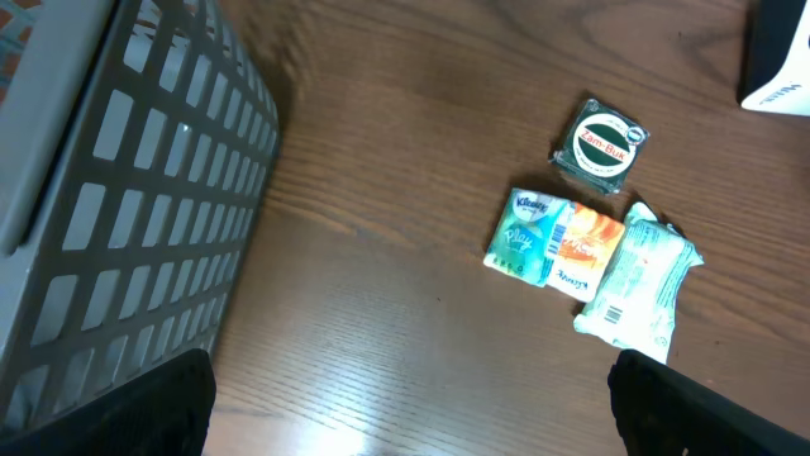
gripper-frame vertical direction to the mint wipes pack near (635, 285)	down
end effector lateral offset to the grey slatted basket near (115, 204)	left 12.2 centimeters
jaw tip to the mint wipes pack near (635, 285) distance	32.1 centimeters
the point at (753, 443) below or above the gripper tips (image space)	below
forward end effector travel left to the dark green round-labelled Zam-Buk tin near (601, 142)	28.5 centimeters
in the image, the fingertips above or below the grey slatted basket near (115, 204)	below
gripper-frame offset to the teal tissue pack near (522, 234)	right 9.5 centimeters, down 8.3 centimeters, forward 23.5 centimeters
